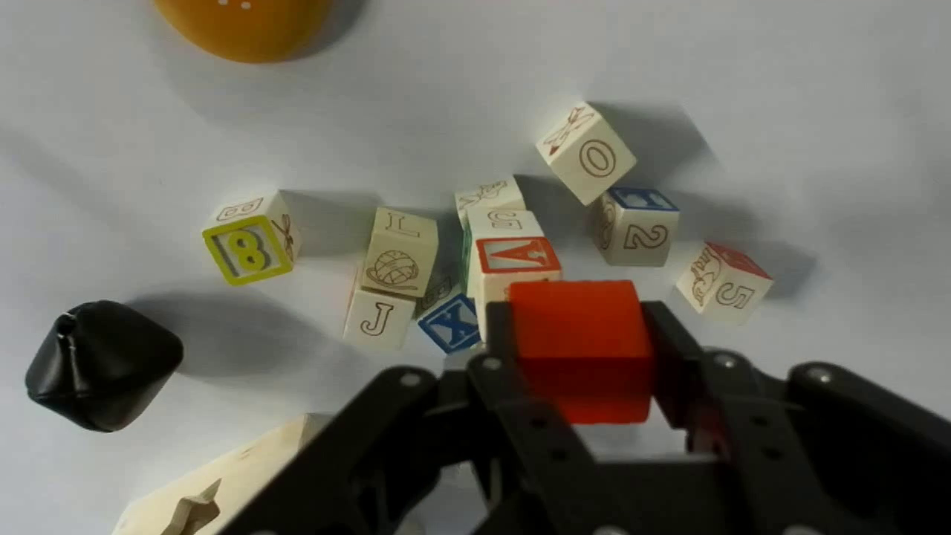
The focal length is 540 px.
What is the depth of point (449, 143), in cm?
26.4
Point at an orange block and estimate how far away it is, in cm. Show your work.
Location: (582, 354)
Edge pixels: (580, 280), (583, 424)
Size in pixels = √((583 − 580)² + (424 − 280)²) = 144 px
Real size ≈ 4.3 cm
Distance = focal length × real size / size in pixels = 540 × 4.3 / 144 = 16.1 cm
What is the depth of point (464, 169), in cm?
27.1
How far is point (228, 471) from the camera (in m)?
0.330
